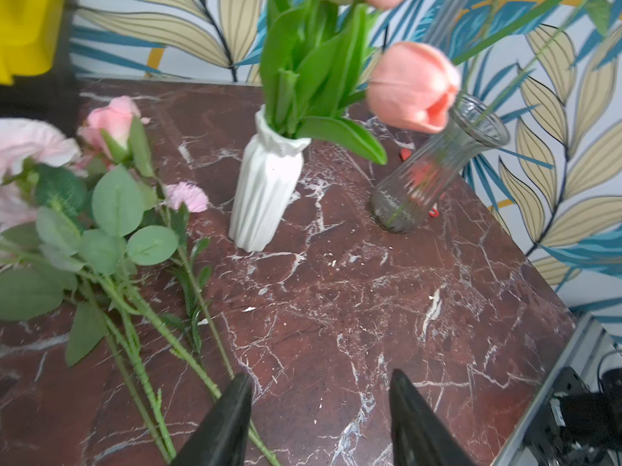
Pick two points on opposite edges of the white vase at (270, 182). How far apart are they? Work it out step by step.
Physical size ≈ 5.7 cm
Edge pixels: (239, 173), (293, 190)
Size in pixels = sqrt((293 - 239)^2 + (190 - 173)^2) = 57 px
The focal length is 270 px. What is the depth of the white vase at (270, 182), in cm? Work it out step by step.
Distance from the camera = focal length * physical size / size in pixels = 270 * 5.7 / 57 = 27.0 cm
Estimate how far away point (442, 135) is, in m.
0.383
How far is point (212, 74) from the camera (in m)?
0.550
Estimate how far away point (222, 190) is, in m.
0.409
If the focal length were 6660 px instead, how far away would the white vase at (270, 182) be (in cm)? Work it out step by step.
Distance from the camera = focal length * physical size / size in pixels = 6660 * 5.7 / 57 = 666.0 cm
